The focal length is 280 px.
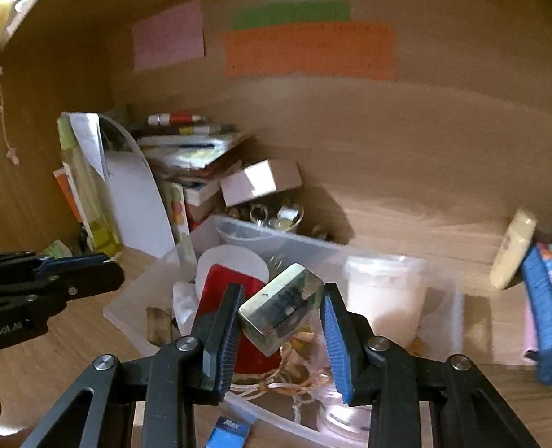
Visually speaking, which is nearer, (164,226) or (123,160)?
(123,160)

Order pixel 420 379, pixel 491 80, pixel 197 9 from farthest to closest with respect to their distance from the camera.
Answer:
pixel 197 9 → pixel 491 80 → pixel 420 379

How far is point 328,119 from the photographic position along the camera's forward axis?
0.30m

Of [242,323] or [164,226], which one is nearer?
[242,323]

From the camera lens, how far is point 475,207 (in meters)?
0.27

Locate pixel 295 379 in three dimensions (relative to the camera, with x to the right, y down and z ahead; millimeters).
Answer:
(14, 114, 180)

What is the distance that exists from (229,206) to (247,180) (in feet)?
0.15

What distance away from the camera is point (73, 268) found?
0.433ft

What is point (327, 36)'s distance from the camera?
0.25m

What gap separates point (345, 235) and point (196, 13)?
0.37m

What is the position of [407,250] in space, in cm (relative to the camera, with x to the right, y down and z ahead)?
(17.3, 3.4, 33.6)

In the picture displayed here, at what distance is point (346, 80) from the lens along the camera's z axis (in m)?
0.27

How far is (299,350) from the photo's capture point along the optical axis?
189 millimetres

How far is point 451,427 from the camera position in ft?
0.14

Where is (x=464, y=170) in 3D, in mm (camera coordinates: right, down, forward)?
(212, -60, 256)

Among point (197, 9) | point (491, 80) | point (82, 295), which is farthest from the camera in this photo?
point (197, 9)

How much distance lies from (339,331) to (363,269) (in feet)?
0.31

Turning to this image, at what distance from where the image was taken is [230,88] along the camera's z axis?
32.5 centimetres

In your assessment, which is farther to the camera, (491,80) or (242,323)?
(491,80)

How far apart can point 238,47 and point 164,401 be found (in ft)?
1.16

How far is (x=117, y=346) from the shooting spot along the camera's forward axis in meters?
0.24

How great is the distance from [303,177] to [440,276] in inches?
8.23

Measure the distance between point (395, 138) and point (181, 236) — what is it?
0.912ft
